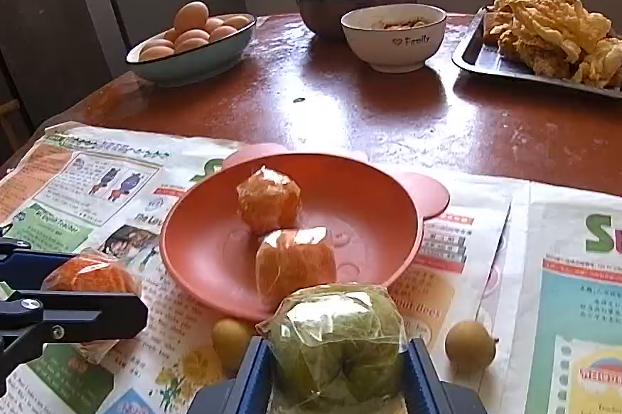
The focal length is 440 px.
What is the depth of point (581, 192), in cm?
25.8
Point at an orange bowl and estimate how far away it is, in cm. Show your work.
Position in the image: (370, 216)
Edge pixels: (165, 264), (411, 196)
Size in the image = √((411 - 165)² + (264 - 196)²) = 255 px
Actual size ≈ 14.6 cm
Depth = focal length · actual size / size in the image = 440 · 14.6 / 255 = 25.2 cm
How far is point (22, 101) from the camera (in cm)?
98.8
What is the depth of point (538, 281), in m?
0.219
